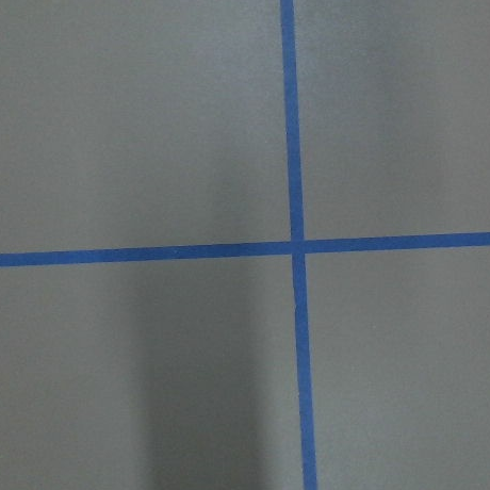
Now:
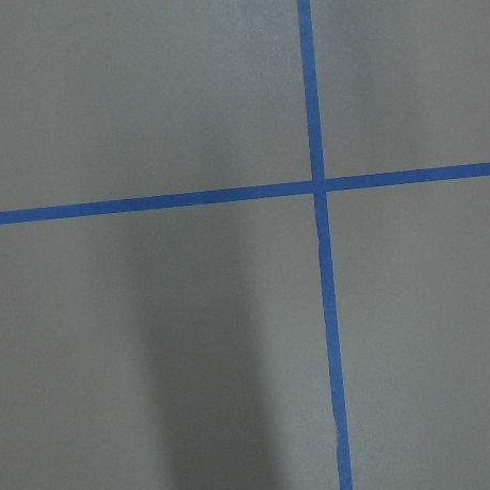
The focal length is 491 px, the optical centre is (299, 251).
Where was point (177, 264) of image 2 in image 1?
[146, 321]
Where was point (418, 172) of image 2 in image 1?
[400, 238]
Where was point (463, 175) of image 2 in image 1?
[448, 243]
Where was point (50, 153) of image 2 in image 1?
[24, 200]
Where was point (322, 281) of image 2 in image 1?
[296, 347]
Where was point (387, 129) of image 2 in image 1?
[370, 192]
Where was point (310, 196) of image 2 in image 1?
[288, 257]
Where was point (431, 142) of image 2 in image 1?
[416, 208]
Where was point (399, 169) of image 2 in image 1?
[382, 235]
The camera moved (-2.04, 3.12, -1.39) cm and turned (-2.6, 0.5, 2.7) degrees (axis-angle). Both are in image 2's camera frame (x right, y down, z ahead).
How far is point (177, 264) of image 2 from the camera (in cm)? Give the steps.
In image 1: (146, 321)
Lens distortion: small
Without the rotation = (146, 321) rotated by (2.6, -0.5, -2.7) degrees = (145, 306)
Disparity in y = 306 - 264 = 42 px
Pixels from centre = 306 - 251 = 55 px
Depth = (focal length · move down - pixels from centre · move ahead) / disparity = (491 · 3.12 - 55 · (-1.39)) / 42 = (1531.92 - (-76.45)) / 42 = 1608.37 / 42 = 38.3 cm
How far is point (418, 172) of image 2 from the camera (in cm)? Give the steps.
In image 1: (400, 238)
Lens distortion: small
Without the rotation = (400, 238) rotated by (2.6, -0.5, -2.7) degrees = (395, 211)
Disparity in y = 211 - 172 = 39 px
Pixels from centre = 211 - 251 = -40 px
Depth = (focal length · move down - pixels from centre · move ahead) / disparity = (491 · 3.12 - (-40) · (-1.39)) / 39 = (1531.92 - 55.6) / 39 = 1476.32 / 39 = 37.9 cm
